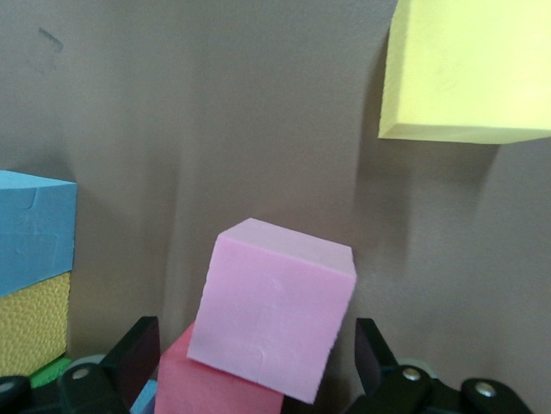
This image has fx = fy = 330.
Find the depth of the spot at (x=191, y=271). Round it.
approximately 0.21 m
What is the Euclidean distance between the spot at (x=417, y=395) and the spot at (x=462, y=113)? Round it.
approximately 0.09 m
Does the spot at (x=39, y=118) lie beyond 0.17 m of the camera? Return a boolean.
true
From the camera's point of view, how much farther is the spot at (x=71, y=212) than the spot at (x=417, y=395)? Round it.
approximately 0.12 m
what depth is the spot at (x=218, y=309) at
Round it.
approximately 0.14 m
